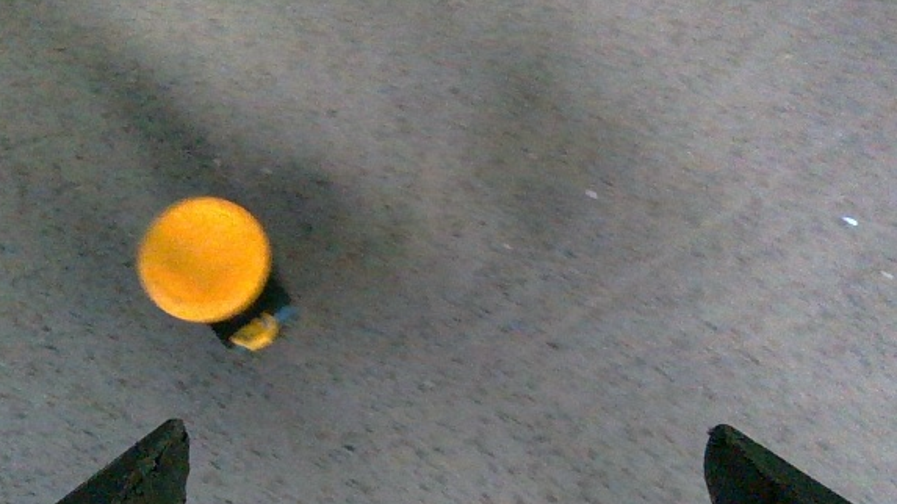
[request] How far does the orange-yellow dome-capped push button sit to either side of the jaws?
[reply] 6.3 cm left
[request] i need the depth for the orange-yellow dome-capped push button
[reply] 17.8 cm
